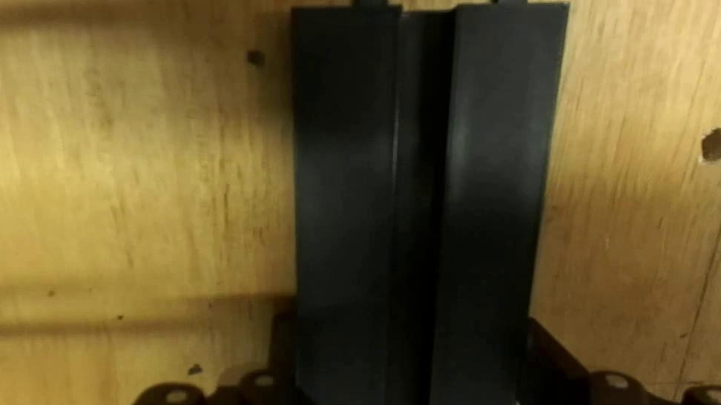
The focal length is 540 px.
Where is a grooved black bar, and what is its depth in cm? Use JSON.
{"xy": [508, 35], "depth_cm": 12.3}
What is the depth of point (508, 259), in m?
0.142
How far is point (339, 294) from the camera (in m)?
0.146
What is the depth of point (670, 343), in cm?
18.0
